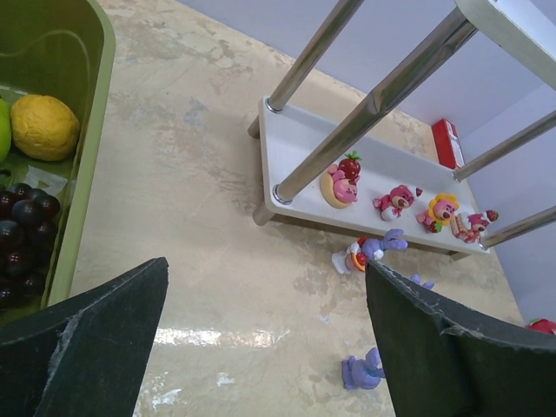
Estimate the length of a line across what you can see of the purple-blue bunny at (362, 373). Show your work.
Physical size ~ 3.5 cm
Opposite edges: (358, 359), (367, 389)
Apparent size = sqrt((367 - 358)**2 + (389 - 359)**2) = 31 px
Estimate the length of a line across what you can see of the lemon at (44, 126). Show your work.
Physical size ~ 6.1 cm
Opposite edges: (44, 95), (44, 160)
Apparent size = 160 - 95 = 65 px
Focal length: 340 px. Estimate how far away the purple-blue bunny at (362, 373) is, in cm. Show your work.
Depth = focal length * physical size / apparent size = 340 * 3.5 / 31 = 38.4 cm
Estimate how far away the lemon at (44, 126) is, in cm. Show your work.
Depth = focal length * physical size / apparent size = 340 * 6.1 / 65 = 31.9 cm
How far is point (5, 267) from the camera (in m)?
0.25
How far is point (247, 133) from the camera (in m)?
0.55
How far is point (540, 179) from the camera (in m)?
0.81
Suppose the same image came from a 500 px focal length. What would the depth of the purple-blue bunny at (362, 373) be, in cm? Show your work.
Depth = focal length * physical size / apparent size = 500 * 3.5 / 31 = 56.5 cm
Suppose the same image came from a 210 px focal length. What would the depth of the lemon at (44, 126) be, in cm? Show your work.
Depth = focal length * physical size / apparent size = 210 * 6.1 / 65 = 19.7 cm
